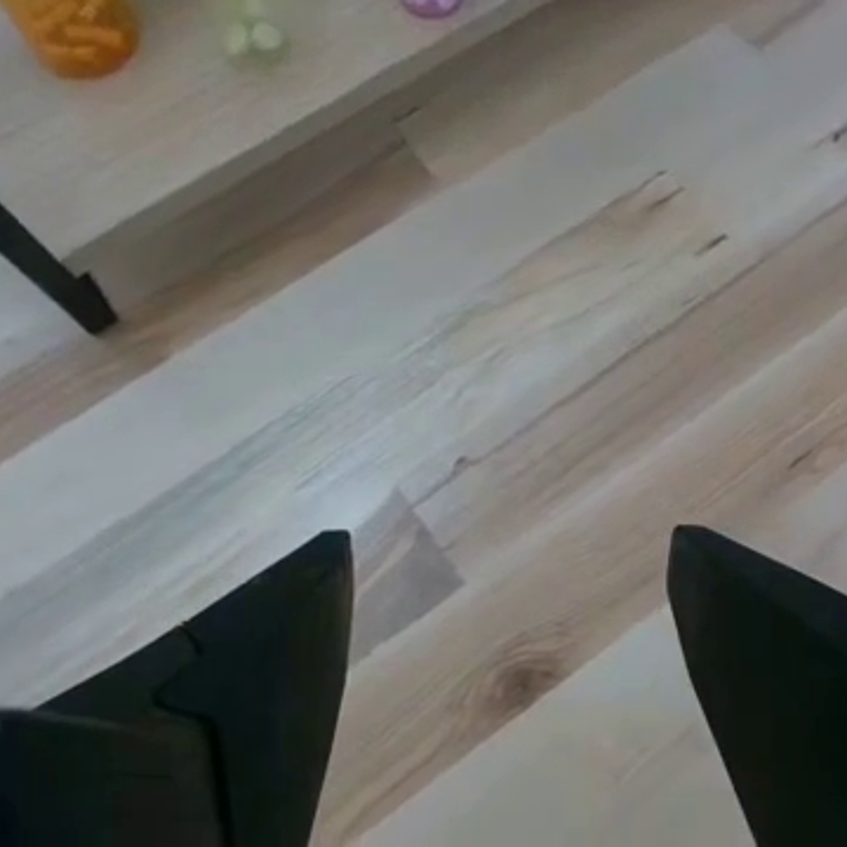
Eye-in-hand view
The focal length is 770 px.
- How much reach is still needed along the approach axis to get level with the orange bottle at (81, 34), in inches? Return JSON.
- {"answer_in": 7.5}
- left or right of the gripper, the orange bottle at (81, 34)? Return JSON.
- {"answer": "left"}
